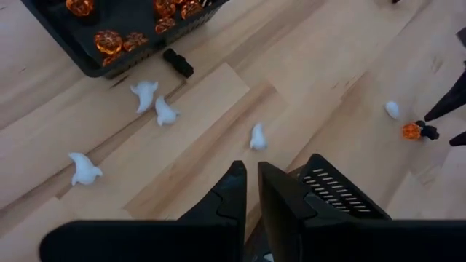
(1) How wide does the orange rounded decoration near x=107, y=38 measure? No need to be exact.
Solution: My estimate is 1 in.
(2) In this picture, how far from the camera is the orange rounded decoration near x=107, y=38? No need to be exact.
Solution: The depth is 9 in.
